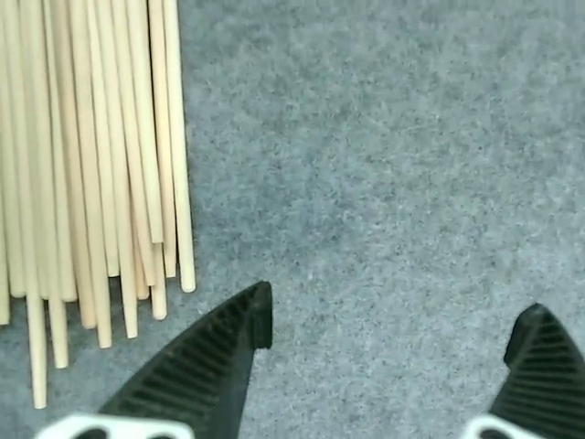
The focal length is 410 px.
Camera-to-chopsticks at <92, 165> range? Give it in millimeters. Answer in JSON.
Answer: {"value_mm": 163}
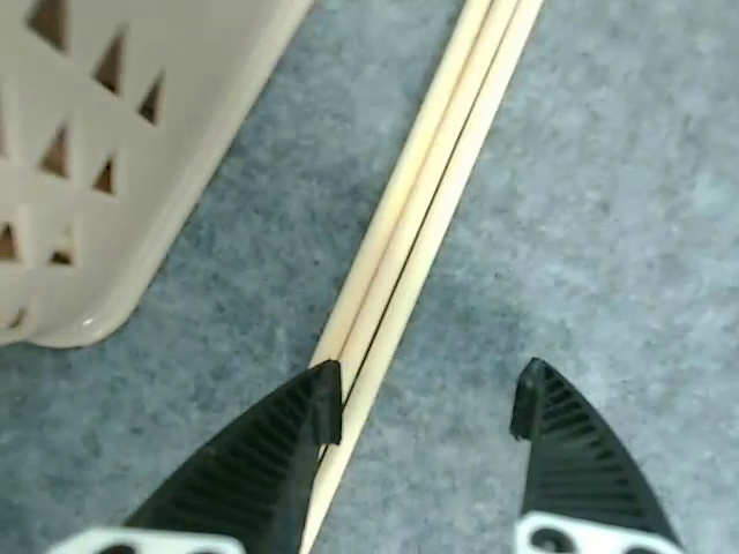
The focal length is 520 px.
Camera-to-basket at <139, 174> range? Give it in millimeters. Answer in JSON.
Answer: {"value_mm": 109}
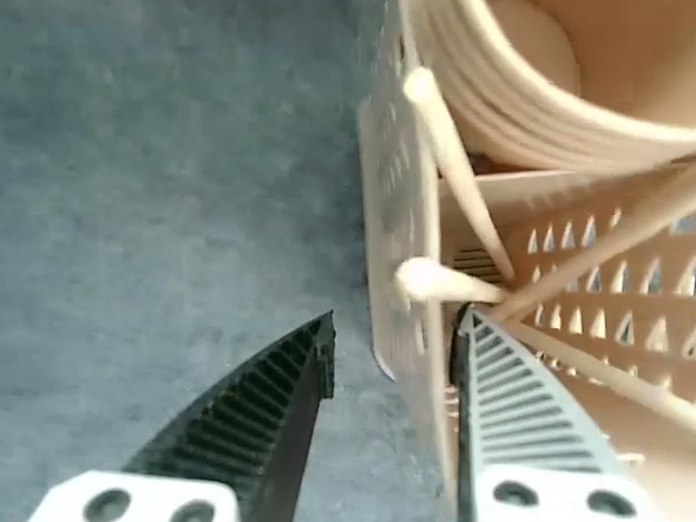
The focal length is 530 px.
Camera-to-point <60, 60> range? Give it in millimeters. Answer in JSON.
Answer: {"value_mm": 251}
